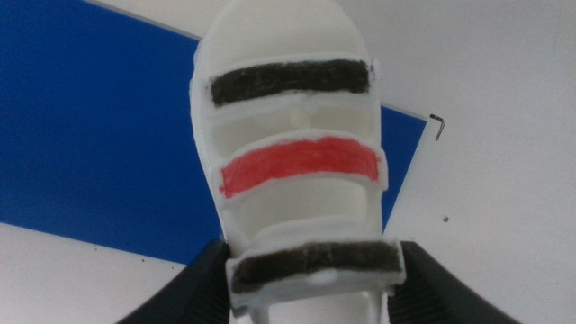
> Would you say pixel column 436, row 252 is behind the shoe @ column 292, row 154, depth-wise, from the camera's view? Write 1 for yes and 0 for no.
1
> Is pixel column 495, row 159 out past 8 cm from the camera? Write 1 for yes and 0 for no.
1
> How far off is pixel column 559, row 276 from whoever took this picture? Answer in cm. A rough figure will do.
22 cm
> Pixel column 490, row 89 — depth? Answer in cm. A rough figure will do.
19 cm
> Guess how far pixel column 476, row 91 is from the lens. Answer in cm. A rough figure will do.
19 cm
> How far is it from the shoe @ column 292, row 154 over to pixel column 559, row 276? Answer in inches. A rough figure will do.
8 in
